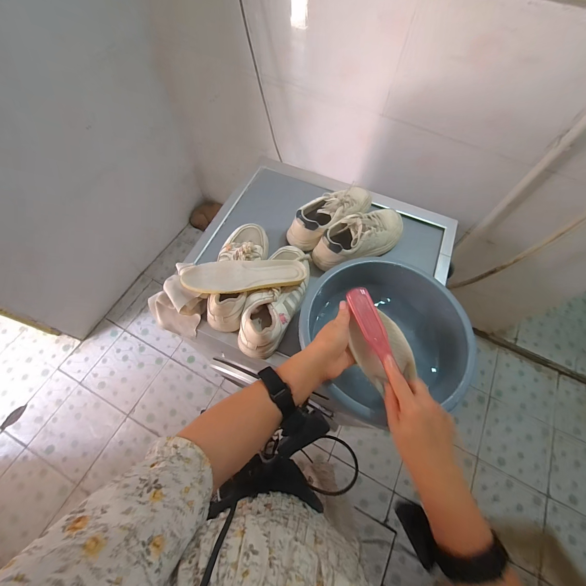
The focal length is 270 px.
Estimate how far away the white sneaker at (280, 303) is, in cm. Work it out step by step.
Edge pixels: (301, 250), (245, 354)
Physical span parallel to the image plane ≈ 24.2 cm
Apparent span = √((301 - 245)² + (354 - 250)²) = 118 px
Depth = focal length × physical span / apparent span = 270 × 24.2 / 118 = 55.4 cm
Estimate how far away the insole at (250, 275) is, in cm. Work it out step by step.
Edge pixels: (180, 280), (306, 272)
Physical span parallel to the image plane ≈ 25.3 cm
Apparent span = √((306 - 180)² + (280 - 272)²) = 126 px
Depth = focal length × physical span / apparent span = 270 × 25.3 / 126 = 54.2 cm
